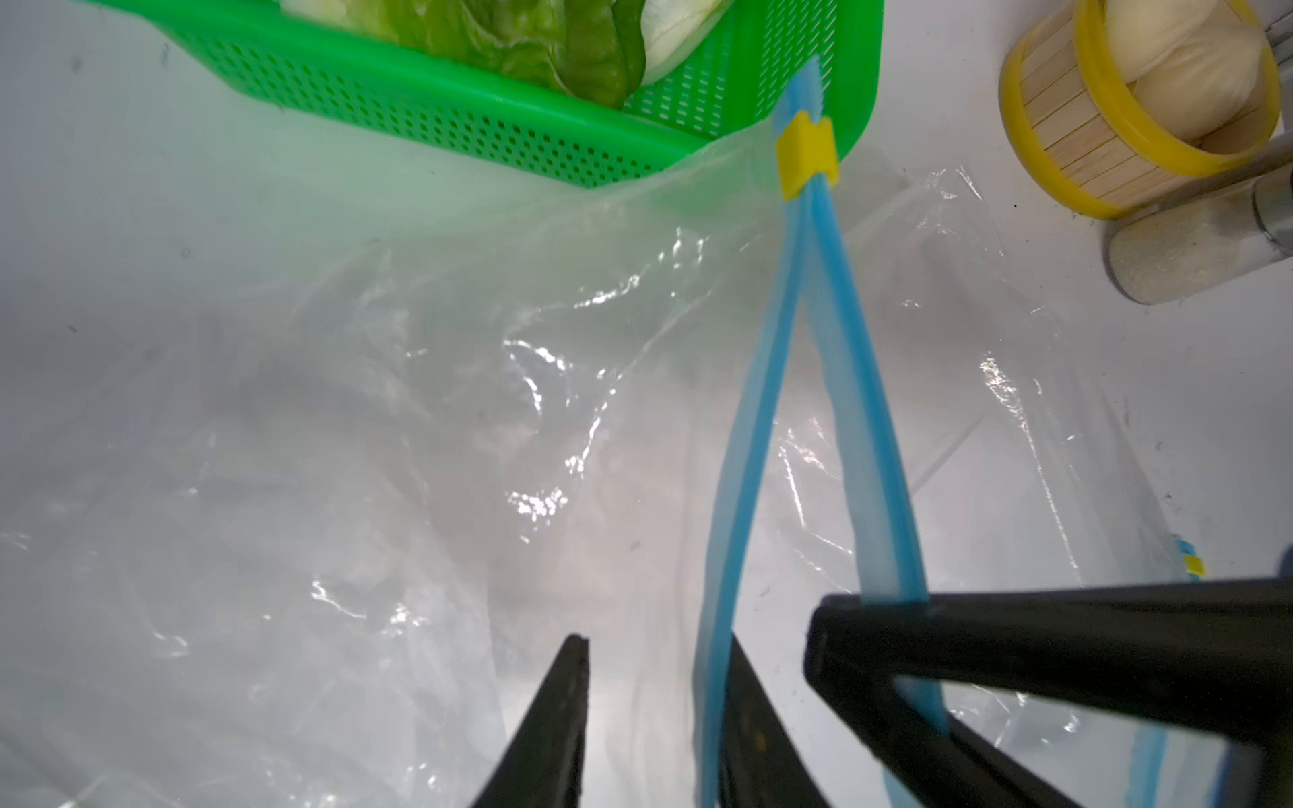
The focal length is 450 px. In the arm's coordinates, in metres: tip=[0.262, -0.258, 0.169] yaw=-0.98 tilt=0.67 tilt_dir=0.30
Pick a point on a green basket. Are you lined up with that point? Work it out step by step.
Green basket: at (617, 144)
Where the gripper would land if lowered vertically: (580, 544)
Gap right in the image ≈ 0.004 m
Gap up in the image ≈ 0.162 m
Image right, in the arm's axes = (cos(yaw), sin(yaw)) = (cos(-0.98), sin(-0.98)) = (0.557, -0.830)
Image up, in the arm's axes = (-sin(yaw), cos(yaw)) = (0.830, 0.557)
Move = gap right × image right + gap up × image up = 0.004 × (0.557, -0.830) + 0.162 × (0.830, 0.557) = (0.137, 0.087) m
Goal = tip + move = (0.262, -0.258) + (0.137, 0.087) = (0.399, -0.171) m
Length of the move = √(0.137² + 0.087²) = 0.162 m
Lined up (within 0.02 m)? 0.162 ≥ 0.02, so no
